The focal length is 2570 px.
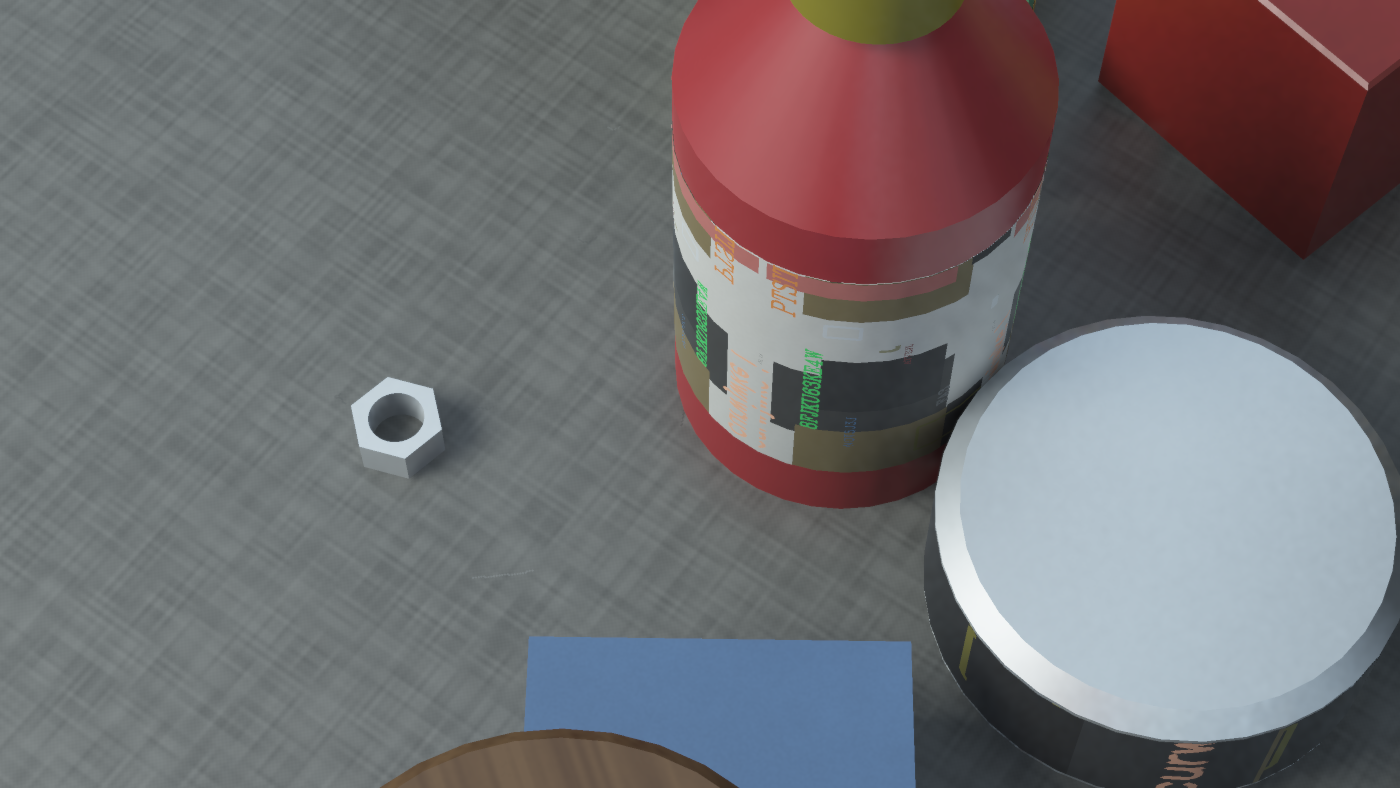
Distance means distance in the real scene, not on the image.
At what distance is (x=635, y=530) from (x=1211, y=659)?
11.4 cm

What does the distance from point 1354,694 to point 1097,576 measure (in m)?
0.052

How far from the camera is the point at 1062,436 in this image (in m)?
0.463

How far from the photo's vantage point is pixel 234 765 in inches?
18.43

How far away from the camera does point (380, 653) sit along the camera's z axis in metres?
0.479

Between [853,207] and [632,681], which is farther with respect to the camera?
[632,681]

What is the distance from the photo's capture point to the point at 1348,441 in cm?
46.2

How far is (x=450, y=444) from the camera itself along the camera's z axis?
50.1 centimetres

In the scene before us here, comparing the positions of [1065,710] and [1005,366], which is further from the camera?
[1005,366]

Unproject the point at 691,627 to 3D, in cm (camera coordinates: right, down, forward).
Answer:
(-0.2, 4.4, 48.2)

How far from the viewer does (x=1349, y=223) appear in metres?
0.527

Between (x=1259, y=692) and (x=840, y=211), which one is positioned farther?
(x=1259, y=692)

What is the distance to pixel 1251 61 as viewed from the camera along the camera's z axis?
19.52 inches

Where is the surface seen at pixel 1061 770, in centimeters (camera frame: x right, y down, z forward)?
(6.5, 6.8, 46.2)

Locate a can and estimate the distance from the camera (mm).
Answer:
[1163, 554], 451 mm

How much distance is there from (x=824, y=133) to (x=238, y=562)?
0.504 ft

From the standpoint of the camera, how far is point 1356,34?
47.8cm

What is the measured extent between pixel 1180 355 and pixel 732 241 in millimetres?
94
